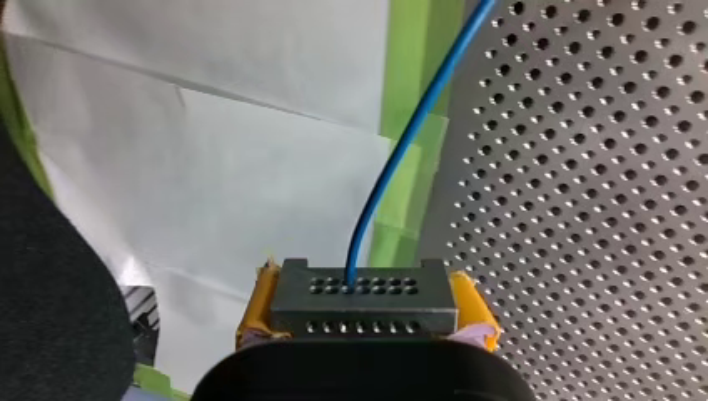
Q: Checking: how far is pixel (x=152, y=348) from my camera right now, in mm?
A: 687 millimetres
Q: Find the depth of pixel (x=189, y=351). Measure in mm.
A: 658 millimetres
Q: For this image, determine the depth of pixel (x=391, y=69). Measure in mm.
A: 370 millimetres
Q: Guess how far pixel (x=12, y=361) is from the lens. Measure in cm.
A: 47.4 centimetres
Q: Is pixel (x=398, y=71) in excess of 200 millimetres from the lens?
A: yes
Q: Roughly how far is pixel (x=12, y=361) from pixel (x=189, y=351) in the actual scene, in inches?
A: 8.5 inches
